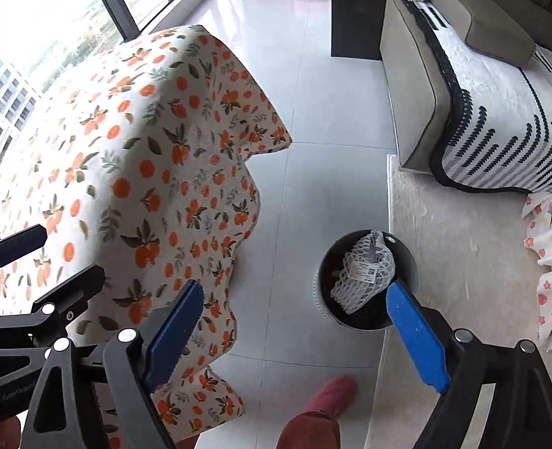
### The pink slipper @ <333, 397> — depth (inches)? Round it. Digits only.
23

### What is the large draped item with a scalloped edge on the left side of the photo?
It is a pale cloth printed with orange fruit and leaves.

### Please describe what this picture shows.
The picture shows a tiled indoor floor seen from above, with a fruit-patterned cloth on the left, a round black bin holding something white, part of a sofa at the upper right, and dark gripper parts with blue pads in the foreground.

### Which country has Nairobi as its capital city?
Kenya

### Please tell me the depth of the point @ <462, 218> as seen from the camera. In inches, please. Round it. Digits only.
30

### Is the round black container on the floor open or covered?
Open at the top

